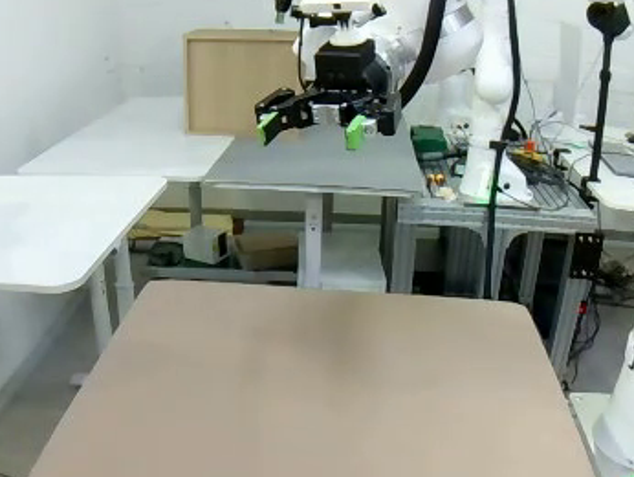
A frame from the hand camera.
**Question:** Say the depth of the spot at pixel (292, 145). A rough figure will do. Don't use digits.
**Answer:** two hundred thirty centimetres

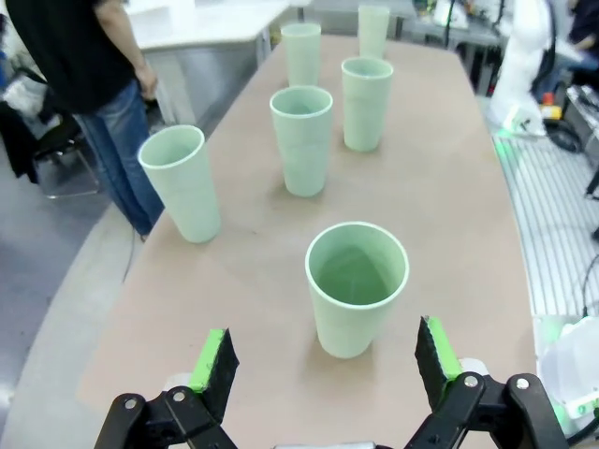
**Question:** Say the depth of the spot at pixel (133, 100). A rough figure will do. Don't use digits.
**Answer:** one hundred eight centimetres

